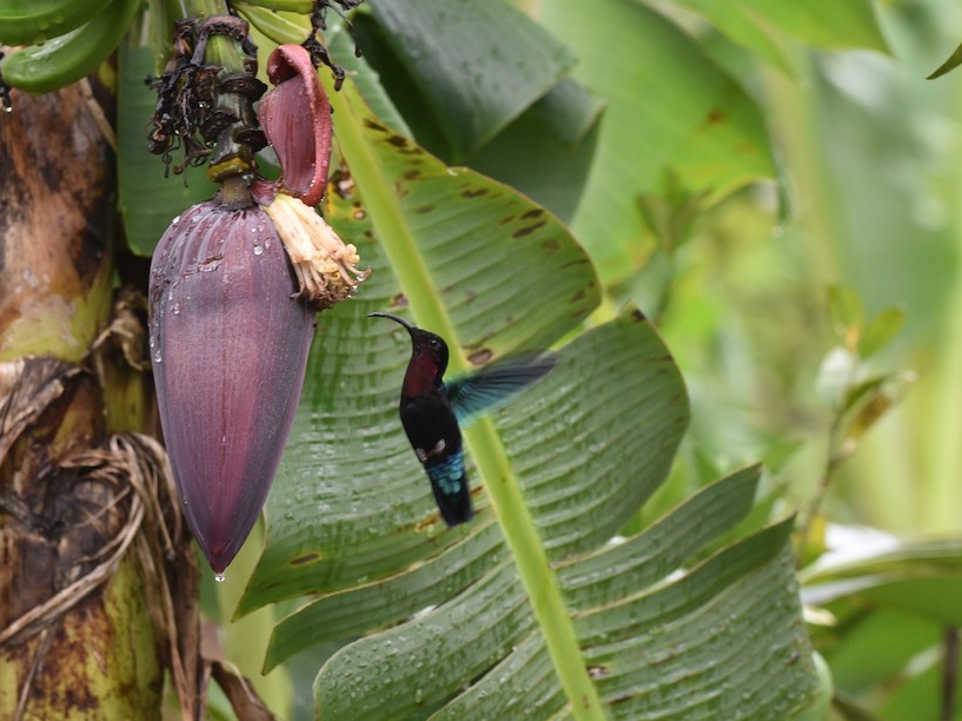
the depth at the hovering hummingbird at (453, 408)? Tell me briefly. Depth: 102.2cm.
